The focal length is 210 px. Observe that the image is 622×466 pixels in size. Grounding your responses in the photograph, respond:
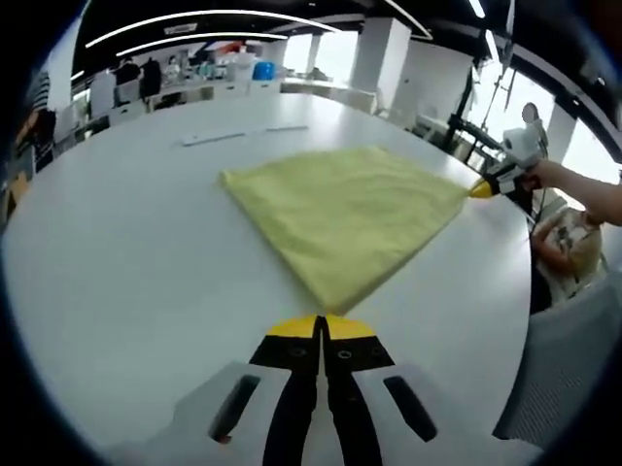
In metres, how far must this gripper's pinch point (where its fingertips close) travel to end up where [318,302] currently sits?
0.018

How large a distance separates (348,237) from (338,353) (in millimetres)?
130

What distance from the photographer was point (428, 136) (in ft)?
5.895

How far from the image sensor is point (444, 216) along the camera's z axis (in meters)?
0.259

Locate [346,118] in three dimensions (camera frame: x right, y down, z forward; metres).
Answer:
(0.088, -0.365, 0.611)

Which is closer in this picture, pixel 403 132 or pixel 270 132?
pixel 270 132

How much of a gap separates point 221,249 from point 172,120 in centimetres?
58.6

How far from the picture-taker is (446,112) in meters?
3.223

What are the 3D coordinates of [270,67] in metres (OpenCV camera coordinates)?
(-0.586, -1.924, 1.847)

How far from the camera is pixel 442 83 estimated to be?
2.969 m

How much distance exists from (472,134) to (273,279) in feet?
2.926

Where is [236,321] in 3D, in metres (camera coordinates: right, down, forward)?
(-0.056, 0.062, 0.120)

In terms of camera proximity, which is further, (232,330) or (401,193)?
(401,193)

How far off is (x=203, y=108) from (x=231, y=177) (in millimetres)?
592

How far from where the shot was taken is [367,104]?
2923 mm

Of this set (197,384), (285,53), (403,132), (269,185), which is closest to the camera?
(197,384)

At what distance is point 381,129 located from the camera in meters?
0.587

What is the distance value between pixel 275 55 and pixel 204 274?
630.2 cm

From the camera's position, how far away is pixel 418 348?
0.122 meters

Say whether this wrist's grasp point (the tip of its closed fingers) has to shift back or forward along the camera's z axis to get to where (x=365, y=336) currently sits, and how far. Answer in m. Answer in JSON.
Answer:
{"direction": "back", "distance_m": 0.041}

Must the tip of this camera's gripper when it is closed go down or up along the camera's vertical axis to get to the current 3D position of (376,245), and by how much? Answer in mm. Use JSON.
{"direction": "up", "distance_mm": 35}

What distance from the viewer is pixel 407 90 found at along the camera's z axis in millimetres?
3619

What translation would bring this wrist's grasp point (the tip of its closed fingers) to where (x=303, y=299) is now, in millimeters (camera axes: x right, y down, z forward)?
(-9, 0, 19)

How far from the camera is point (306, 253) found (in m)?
0.169

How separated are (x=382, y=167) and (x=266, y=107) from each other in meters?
0.498

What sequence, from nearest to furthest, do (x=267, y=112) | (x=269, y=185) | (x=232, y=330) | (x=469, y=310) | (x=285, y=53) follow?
(x=232, y=330)
(x=469, y=310)
(x=269, y=185)
(x=267, y=112)
(x=285, y=53)

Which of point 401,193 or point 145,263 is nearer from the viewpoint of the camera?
point 145,263
